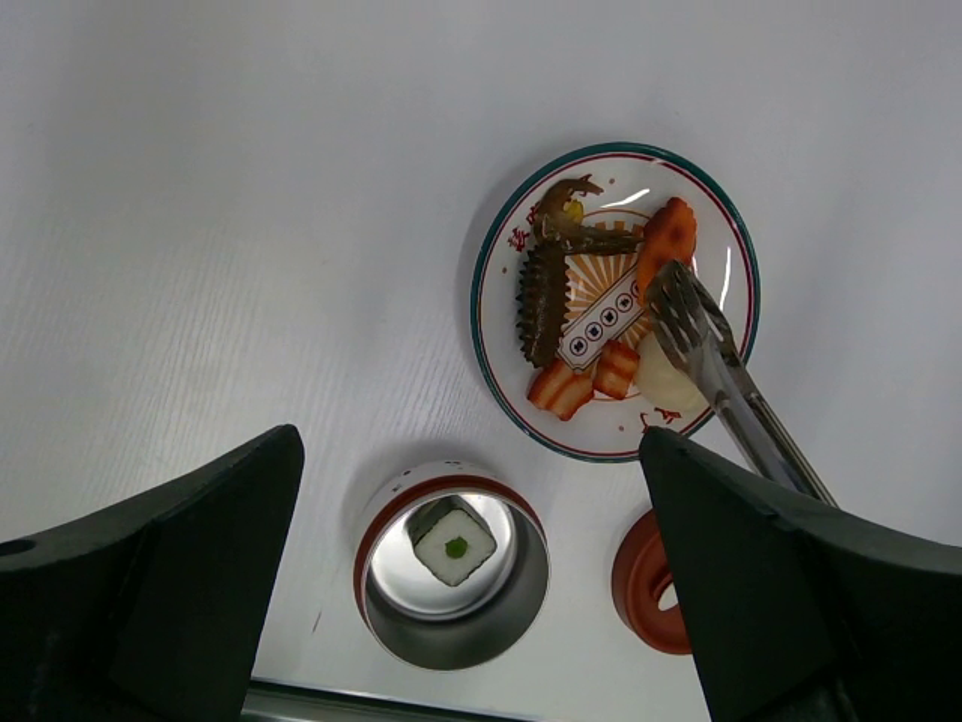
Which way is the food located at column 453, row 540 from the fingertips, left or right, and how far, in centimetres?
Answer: Should be 1.7 centimetres to the left.
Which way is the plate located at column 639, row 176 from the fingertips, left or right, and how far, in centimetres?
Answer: Should be 9.8 centimetres to the right.
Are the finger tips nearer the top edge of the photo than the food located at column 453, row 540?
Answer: Yes.
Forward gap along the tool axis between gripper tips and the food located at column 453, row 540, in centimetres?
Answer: Something like 6.6 centimetres.
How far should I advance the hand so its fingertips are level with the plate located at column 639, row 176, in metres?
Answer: About 0.245 metres.
